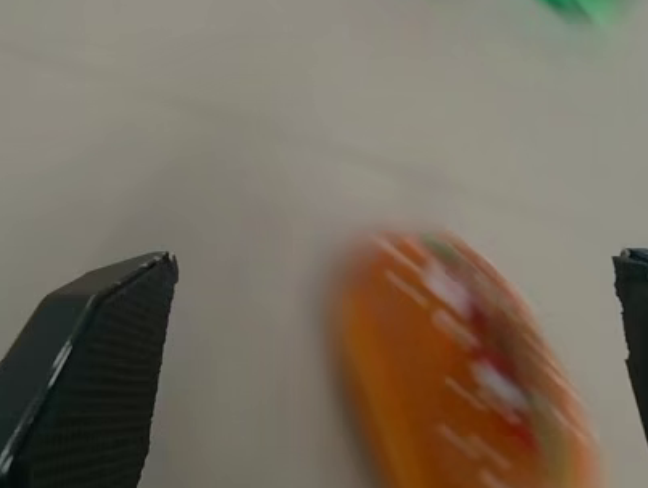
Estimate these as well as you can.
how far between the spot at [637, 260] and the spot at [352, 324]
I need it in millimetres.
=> 77 mm
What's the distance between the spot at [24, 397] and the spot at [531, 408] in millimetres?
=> 104 mm
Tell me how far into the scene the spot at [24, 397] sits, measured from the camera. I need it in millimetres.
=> 62 mm
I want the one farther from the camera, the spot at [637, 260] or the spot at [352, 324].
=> the spot at [352, 324]
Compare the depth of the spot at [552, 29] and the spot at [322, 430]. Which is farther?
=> the spot at [552, 29]
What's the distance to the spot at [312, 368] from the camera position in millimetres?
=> 157 mm
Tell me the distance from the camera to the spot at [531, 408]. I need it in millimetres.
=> 134 mm
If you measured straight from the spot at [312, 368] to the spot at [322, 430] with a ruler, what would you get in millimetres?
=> 16 mm
